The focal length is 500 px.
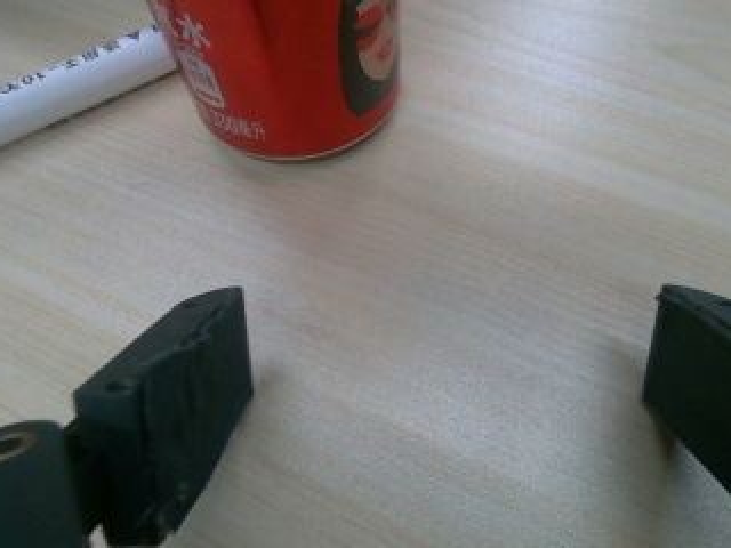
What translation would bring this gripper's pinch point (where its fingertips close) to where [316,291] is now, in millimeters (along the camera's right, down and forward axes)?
(-28, -5, 3)

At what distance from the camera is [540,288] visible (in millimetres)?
111

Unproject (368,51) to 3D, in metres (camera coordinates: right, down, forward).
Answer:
(0.001, -0.051, 0.114)

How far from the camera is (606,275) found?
0.367 ft

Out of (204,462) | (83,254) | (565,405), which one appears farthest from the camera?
(83,254)

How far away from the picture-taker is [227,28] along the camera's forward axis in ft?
0.33

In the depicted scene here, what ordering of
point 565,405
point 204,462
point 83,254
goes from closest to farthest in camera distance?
1. point 204,462
2. point 565,405
3. point 83,254

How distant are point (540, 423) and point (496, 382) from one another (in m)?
0.01

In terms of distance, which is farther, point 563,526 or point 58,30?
point 58,30

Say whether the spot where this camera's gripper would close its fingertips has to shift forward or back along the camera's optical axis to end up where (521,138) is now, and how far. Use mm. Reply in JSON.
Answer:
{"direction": "forward", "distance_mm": 22}

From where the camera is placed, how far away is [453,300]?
0.11 m

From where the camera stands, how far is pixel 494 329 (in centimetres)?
10.7

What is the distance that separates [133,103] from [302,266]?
3.00 inches

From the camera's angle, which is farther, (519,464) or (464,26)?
(464,26)

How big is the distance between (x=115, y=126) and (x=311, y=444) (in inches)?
4.15

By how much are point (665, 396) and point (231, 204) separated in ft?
0.34

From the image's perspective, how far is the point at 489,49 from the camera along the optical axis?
15.1 cm

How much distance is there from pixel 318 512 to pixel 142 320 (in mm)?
57

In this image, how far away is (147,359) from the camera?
0.07 meters

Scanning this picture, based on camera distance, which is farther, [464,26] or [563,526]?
[464,26]

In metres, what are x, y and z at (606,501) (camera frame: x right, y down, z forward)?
(0.045, 0.043, 0.090)

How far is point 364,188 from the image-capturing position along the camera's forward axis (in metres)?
0.13

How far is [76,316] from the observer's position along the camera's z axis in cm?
11.5

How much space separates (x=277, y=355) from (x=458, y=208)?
0.06 meters

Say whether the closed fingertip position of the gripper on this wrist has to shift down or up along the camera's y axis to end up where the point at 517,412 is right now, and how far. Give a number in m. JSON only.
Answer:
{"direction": "down", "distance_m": 0.019}

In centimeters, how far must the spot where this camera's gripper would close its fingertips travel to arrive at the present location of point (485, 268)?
1.5

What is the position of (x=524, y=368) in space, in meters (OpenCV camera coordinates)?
(0.034, 0.020, 0.103)
